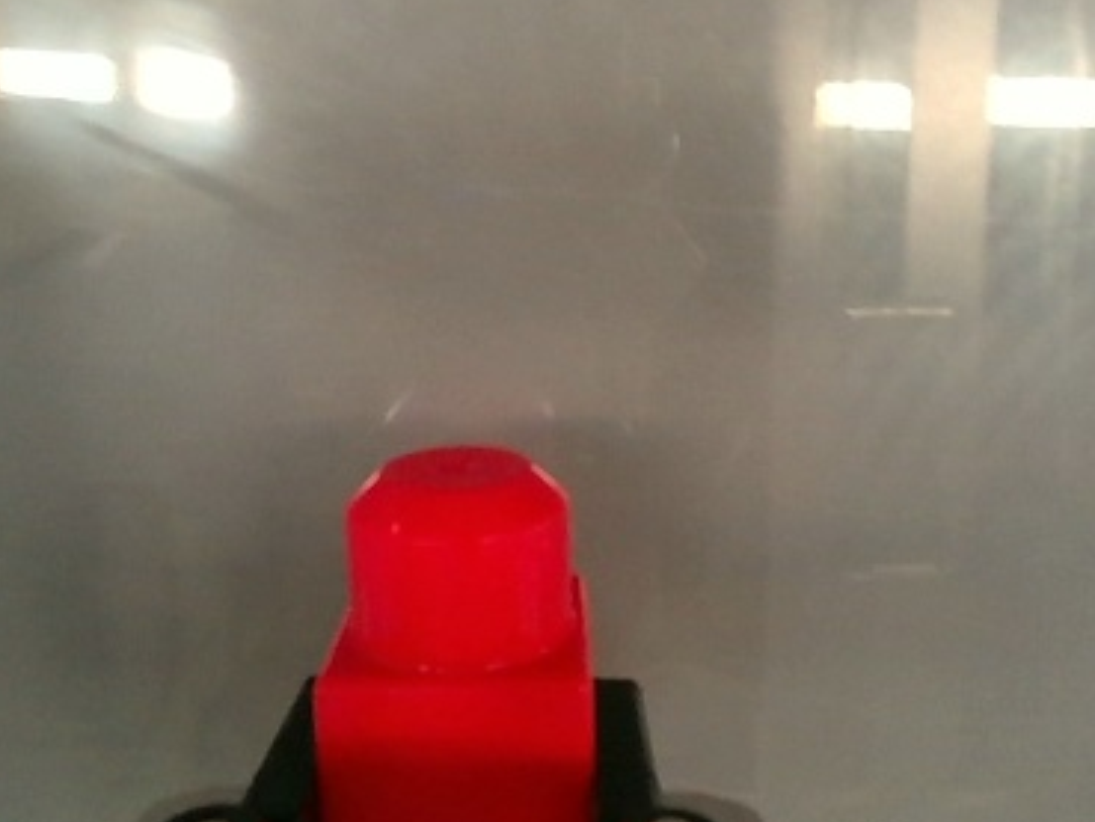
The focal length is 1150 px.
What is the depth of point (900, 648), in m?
0.174
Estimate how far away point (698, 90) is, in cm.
15.8
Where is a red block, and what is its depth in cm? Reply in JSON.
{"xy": [455, 713], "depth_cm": 12.7}
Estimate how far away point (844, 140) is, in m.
0.160
